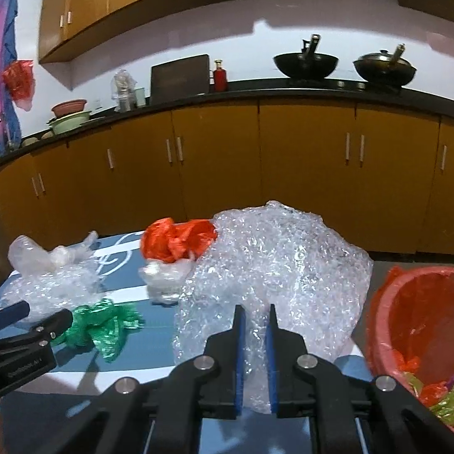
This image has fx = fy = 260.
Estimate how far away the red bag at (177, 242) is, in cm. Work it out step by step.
Physical size ≈ 4.4 cm
Edges: (177, 260), (179, 223)
Size in pixels = √((179 − 177)² + (260 − 223)²) = 37 px
Depth = focal length × physical size / size in pixels = 260 × 4.4 / 37 = 30.9 cm
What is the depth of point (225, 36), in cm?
114.4
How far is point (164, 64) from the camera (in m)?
1.259
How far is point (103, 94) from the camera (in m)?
1.439
